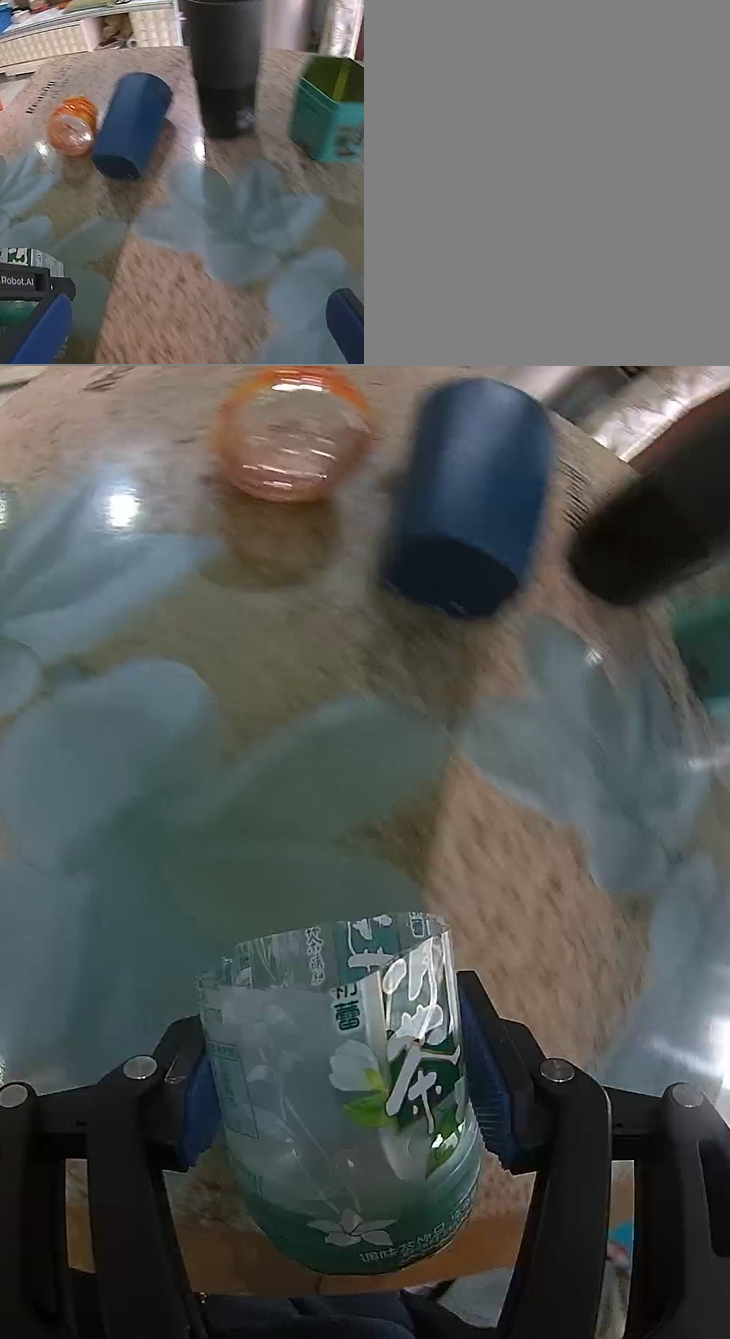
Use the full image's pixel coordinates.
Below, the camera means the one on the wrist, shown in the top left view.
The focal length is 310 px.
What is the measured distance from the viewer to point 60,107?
1.163 ft

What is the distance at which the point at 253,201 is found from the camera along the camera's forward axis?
30.9 centimetres

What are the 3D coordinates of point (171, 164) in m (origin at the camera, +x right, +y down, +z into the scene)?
(-0.013, -0.021, 0.352)

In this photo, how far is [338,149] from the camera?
30.5cm

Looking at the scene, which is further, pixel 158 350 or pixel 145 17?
pixel 145 17

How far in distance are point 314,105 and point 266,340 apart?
0.757 ft

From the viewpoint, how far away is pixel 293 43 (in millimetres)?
1409

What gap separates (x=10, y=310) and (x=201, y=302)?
0.161m

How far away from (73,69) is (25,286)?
0.482 m

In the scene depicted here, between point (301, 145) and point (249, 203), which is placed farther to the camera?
point (301, 145)

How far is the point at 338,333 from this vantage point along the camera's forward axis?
9.1 centimetres

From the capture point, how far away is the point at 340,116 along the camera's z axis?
0.266m

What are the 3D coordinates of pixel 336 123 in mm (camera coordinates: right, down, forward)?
(152, -61, 273)

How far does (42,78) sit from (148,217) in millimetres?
403

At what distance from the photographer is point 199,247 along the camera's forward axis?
28.6 centimetres

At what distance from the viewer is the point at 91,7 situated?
1.561 metres
